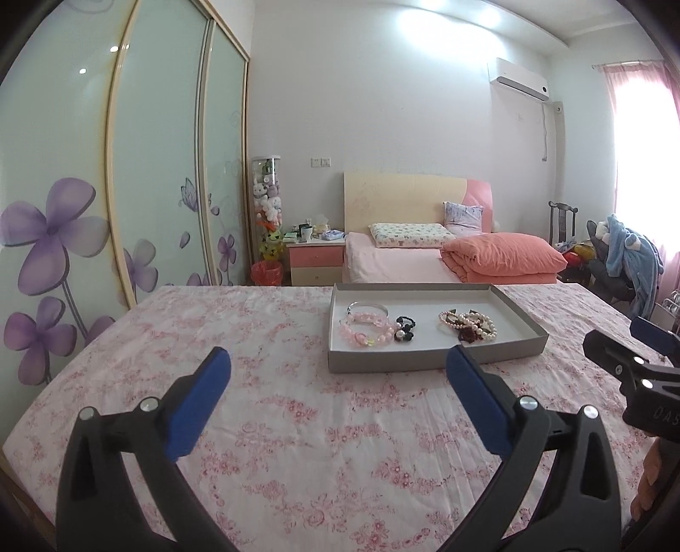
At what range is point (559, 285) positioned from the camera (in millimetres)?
540

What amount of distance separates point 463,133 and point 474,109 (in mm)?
328

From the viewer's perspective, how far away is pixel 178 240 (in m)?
1.187

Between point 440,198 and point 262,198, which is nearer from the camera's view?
point 262,198

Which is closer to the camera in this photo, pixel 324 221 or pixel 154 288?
pixel 154 288

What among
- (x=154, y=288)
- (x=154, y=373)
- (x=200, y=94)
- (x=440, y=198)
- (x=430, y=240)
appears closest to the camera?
(x=154, y=373)

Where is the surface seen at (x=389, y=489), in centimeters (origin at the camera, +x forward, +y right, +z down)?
(15.8, 4.2, 17.5)

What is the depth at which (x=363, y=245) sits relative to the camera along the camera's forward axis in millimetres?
1973

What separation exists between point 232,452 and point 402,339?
0.870 feet

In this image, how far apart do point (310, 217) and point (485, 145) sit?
6.338 ft

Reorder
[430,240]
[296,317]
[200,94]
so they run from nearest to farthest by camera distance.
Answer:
[296,317] < [200,94] < [430,240]

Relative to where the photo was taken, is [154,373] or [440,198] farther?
[440,198]

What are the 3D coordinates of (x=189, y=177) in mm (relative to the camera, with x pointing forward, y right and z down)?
(1241, -859, -572)

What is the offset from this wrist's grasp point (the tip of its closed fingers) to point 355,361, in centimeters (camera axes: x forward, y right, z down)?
(16.4, 2.0, 6.4)

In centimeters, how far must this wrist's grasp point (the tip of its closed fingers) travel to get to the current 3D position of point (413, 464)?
15.5

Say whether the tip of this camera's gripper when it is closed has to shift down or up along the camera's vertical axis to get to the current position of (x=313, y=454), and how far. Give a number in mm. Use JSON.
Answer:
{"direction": "down", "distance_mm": 125}

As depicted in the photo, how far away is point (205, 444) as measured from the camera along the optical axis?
0.620 ft

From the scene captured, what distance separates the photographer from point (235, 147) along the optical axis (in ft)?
6.054

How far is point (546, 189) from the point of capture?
2.242m

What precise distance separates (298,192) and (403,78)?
4.983 ft

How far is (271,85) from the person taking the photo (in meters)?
1.871

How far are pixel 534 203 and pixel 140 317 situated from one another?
3392 mm

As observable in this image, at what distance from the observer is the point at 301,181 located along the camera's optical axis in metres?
2.214

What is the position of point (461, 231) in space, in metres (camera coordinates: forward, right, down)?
(2.074, 1.063, -0.394)

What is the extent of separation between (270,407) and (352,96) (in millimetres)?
2460

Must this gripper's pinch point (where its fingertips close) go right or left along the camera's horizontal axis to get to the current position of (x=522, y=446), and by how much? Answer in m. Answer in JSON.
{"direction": "right", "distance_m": 0.049}

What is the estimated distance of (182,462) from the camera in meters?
0.162
